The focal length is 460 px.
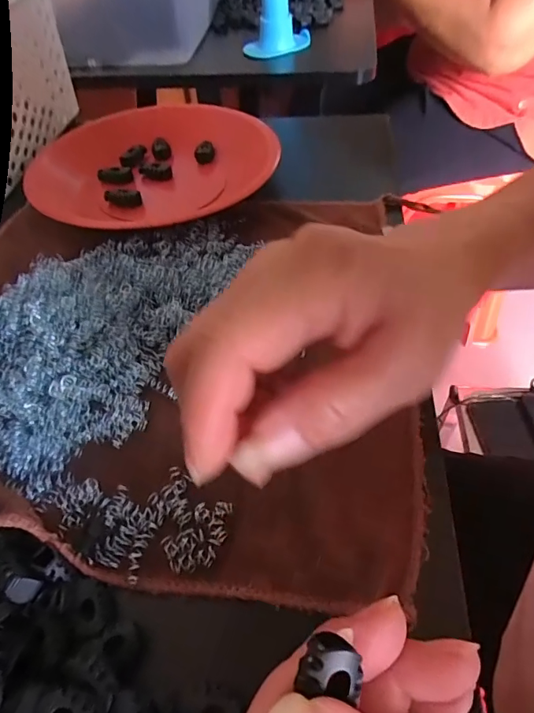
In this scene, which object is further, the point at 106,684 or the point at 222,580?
the point at 222,580

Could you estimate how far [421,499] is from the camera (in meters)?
0.21

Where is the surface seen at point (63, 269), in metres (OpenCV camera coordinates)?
(-0.129, -0.055, 0.291)

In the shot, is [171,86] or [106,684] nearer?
[106,684]

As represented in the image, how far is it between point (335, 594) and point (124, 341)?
0.553 feet

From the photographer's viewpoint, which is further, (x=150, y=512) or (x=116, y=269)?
(x=116, y=269)

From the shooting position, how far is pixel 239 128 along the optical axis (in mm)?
398

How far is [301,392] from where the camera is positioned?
145mm

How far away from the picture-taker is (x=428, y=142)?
2.658 ft

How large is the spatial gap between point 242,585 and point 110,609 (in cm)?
5.4

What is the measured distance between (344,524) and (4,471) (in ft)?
0.54

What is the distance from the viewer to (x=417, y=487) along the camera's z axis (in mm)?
213

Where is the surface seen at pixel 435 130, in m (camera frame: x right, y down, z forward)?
(0.291, -0.389, 0.796)

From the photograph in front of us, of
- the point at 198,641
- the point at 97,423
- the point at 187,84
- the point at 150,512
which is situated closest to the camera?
the point at 198,641

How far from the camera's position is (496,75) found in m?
0.73

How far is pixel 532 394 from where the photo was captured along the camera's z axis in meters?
0.72

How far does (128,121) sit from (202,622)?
40.5 cm

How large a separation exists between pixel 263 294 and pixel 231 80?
525mm

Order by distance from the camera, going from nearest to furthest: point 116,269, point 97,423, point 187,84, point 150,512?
point 150,512 < point 97,423 < point 116,269 < point 187,84

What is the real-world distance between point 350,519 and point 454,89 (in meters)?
0.83

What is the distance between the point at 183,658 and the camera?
176mm

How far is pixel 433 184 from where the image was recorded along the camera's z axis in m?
0.86

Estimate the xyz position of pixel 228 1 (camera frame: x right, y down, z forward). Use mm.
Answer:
(-55, -509, 664)
